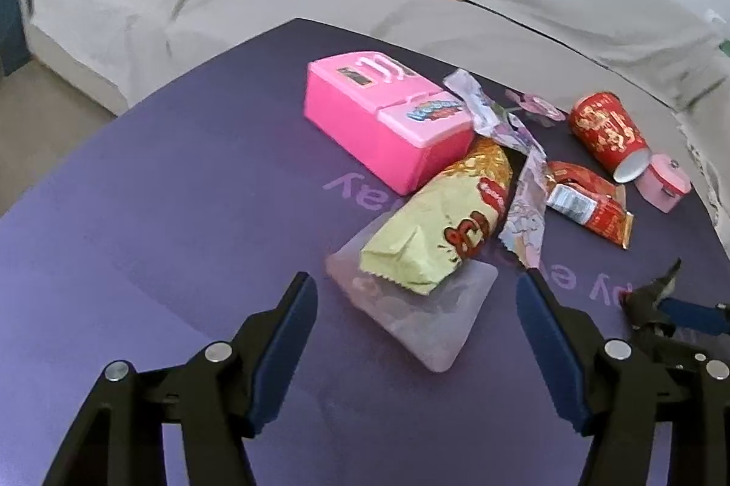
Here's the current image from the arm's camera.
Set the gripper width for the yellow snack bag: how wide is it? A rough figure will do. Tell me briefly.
2 in wide.
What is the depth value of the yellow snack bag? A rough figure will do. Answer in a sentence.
I'd estimate 7 in.
